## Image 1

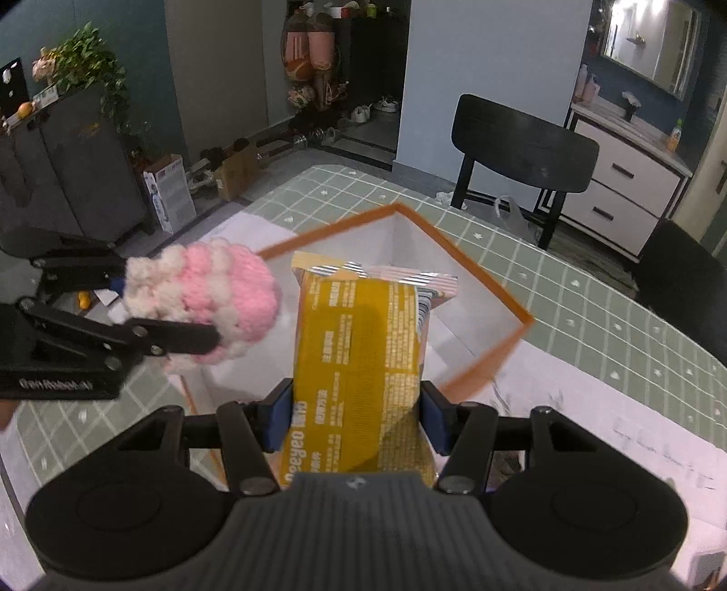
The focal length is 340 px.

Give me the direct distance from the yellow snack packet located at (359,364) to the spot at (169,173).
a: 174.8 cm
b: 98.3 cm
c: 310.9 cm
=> a
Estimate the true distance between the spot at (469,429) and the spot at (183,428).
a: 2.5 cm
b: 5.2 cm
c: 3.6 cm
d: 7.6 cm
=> d
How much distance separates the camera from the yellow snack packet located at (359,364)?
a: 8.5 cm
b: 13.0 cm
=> b
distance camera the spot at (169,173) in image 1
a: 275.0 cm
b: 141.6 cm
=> b
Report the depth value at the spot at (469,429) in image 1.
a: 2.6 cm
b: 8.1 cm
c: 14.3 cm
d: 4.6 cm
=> b
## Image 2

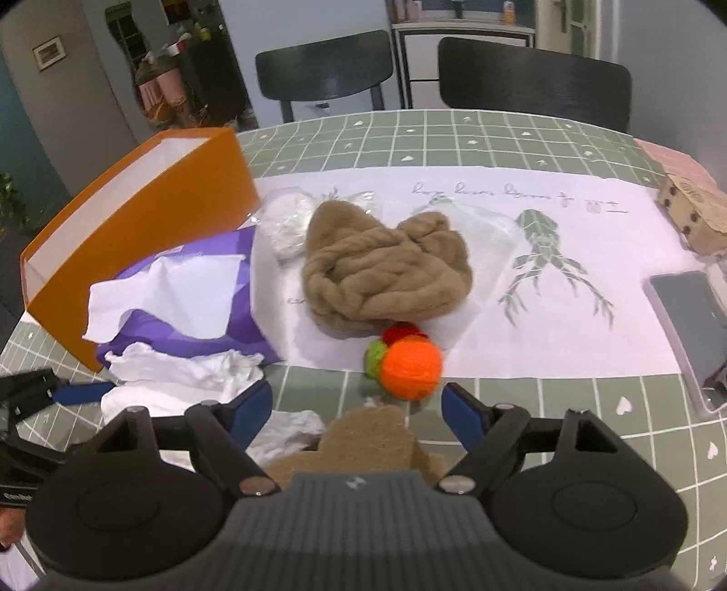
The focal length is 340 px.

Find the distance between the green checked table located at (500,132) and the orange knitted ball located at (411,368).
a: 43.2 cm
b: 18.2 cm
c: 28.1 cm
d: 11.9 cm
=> a
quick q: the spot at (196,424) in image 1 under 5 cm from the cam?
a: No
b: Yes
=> a
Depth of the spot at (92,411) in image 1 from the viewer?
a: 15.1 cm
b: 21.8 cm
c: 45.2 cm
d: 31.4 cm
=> d
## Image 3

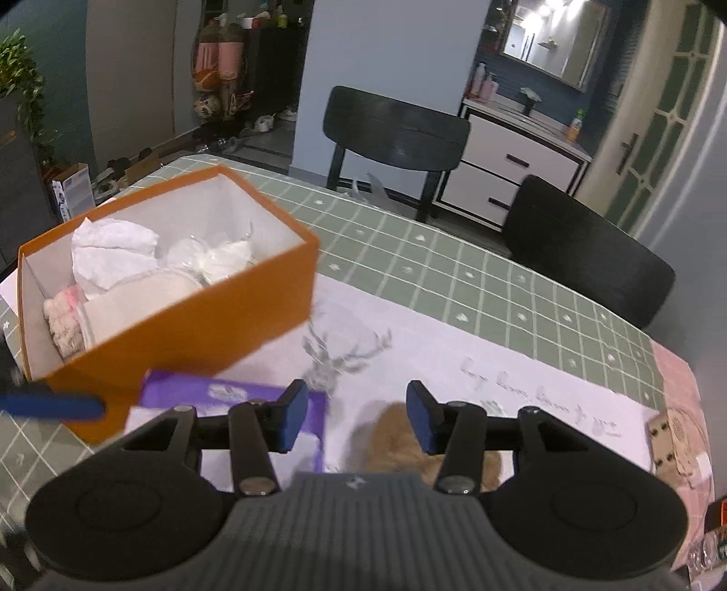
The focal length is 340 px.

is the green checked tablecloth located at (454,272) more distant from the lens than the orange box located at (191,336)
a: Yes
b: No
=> a
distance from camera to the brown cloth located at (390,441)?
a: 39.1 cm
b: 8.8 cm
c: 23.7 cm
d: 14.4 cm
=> c
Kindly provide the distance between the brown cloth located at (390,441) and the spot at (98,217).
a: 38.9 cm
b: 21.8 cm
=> a
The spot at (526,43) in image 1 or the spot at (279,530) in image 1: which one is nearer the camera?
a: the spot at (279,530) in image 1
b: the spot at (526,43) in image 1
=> a
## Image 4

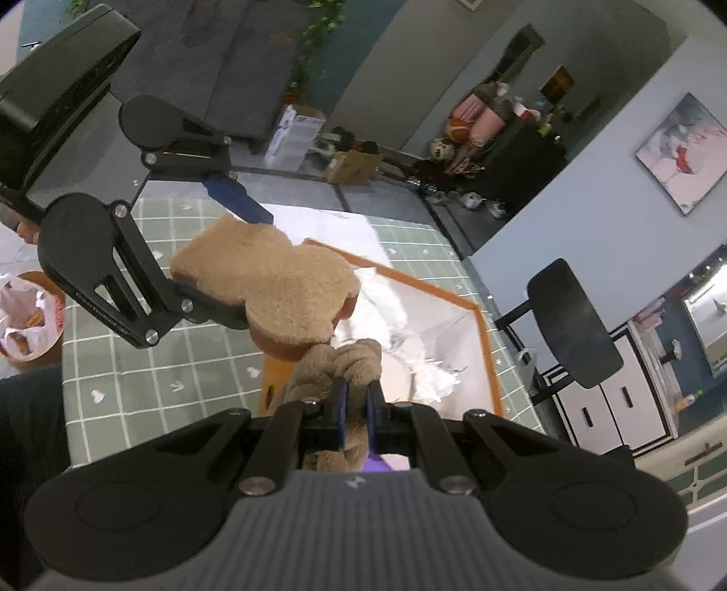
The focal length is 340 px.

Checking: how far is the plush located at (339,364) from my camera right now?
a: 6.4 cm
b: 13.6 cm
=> b
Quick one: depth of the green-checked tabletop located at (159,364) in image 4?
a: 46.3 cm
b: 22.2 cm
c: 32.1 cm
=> c
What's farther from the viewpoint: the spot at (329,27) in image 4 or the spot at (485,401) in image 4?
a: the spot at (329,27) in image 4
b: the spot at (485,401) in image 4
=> a
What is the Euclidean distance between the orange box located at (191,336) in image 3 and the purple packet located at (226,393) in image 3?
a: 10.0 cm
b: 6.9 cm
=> b
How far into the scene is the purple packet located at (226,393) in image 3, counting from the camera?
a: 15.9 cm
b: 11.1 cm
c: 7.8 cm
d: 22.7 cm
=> d
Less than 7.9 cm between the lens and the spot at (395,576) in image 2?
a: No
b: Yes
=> b
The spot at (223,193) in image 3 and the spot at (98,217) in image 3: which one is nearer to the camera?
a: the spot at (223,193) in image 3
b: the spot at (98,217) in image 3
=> b
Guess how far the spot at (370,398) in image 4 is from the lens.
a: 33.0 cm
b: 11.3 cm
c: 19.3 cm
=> b
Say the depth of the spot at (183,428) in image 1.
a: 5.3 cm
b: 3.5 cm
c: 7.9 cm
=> c
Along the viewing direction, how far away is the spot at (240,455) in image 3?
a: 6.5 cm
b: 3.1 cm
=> a
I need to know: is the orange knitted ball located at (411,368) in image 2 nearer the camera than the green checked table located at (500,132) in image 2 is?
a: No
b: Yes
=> b
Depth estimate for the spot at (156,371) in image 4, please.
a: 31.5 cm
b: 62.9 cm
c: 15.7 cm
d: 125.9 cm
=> a
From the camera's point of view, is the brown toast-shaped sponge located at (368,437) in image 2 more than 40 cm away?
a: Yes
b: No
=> b
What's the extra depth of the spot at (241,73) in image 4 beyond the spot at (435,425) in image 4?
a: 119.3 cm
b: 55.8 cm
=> a
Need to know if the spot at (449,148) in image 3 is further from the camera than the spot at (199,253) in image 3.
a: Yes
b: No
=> a
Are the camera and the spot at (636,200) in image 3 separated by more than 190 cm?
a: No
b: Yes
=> a
